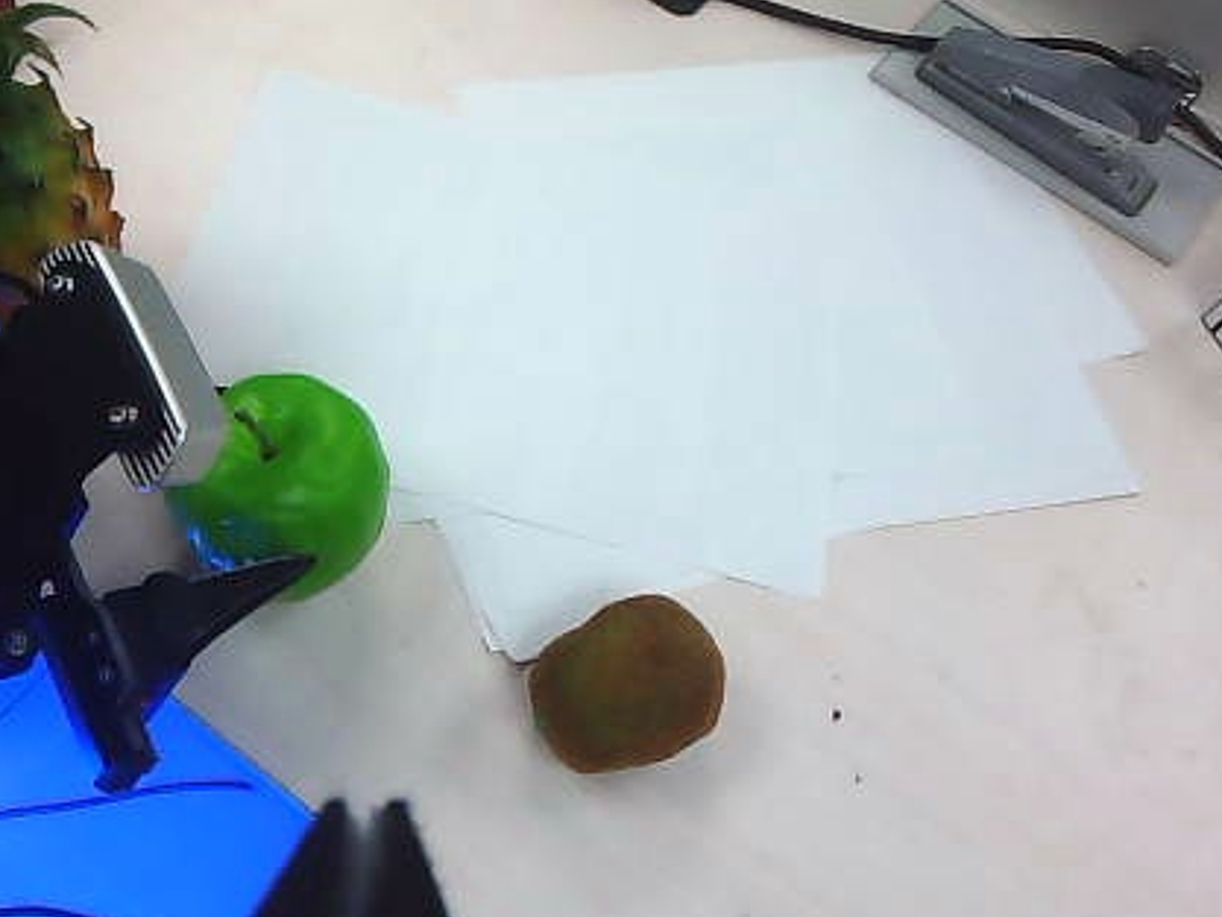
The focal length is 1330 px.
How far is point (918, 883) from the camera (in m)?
0.49
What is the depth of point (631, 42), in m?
0.72
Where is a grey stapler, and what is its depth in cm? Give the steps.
Position in the image: (1076, 112)
Edges: (918, 70), (1137, 145)
Span in the image = √((1137 − 918)² + (145 − 70)²) = 231 px
True span ≈ 11.7 cm
Distance from the camera = focal length × true span ÷ span in the image = 1330 × 11.7 ÷ 231 = 67.4 cm
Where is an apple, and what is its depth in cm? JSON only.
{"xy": [297, 481], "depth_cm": 45.8}
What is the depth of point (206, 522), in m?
0.46
